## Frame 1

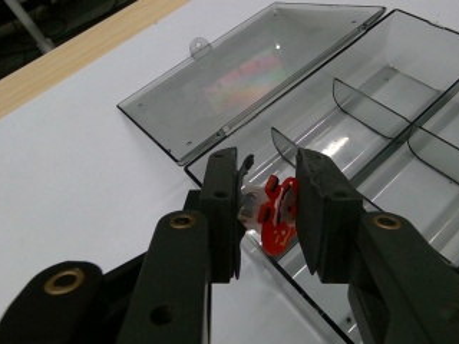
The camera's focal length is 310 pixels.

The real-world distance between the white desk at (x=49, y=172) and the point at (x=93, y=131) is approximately 4.6 centimeters.
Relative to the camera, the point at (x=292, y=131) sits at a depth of 22.3 centimeters.
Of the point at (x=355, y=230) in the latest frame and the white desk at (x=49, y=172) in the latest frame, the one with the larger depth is the white desk at (x=49, y=172) in the latest frame.
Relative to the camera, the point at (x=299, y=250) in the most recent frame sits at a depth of 17.7 centimeters.
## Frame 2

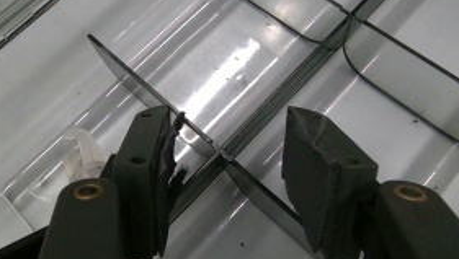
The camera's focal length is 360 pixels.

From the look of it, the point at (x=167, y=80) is 13.4 centimeters from the camera.
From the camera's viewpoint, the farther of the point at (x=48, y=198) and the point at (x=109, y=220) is the point at (x=48, y=198).
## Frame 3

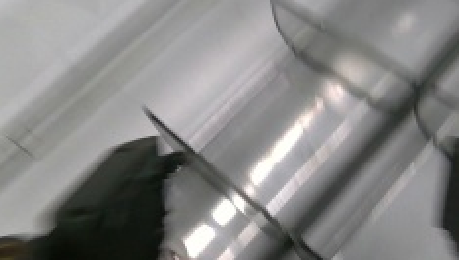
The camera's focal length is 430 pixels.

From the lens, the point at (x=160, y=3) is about 19.6 centimeters away.
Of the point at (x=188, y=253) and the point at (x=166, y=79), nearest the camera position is the point at (x=188, y=253).
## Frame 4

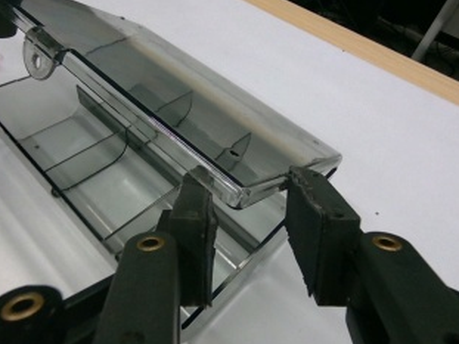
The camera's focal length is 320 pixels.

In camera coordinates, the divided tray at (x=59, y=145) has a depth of 22.7 centimeters.
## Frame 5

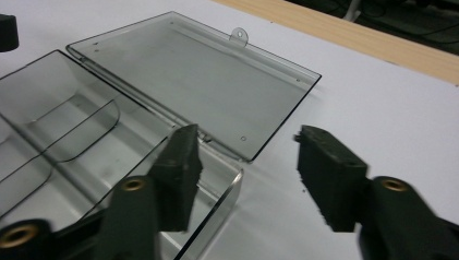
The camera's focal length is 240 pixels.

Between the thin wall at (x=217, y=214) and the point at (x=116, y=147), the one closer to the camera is the thin wall at (x=217, y=214).
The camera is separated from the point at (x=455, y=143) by 19.3 centimeters.
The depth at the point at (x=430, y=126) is 20.3 centimeters.
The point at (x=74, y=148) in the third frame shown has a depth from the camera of 16.8 centimeters.
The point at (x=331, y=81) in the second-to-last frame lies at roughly 32.0 centimeters from the camera.
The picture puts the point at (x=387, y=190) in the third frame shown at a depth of 13.4 centimeters.
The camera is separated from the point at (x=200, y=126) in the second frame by 12.7 centimeters.
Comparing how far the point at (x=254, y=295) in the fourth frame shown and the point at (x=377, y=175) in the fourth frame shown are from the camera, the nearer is the point at (x=254, y=295) in the fourth frame shown.
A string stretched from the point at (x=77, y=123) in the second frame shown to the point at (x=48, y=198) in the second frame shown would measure 2.9 centimeters.
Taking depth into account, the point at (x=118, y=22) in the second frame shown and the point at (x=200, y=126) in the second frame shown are 5.9 centimeters apart.
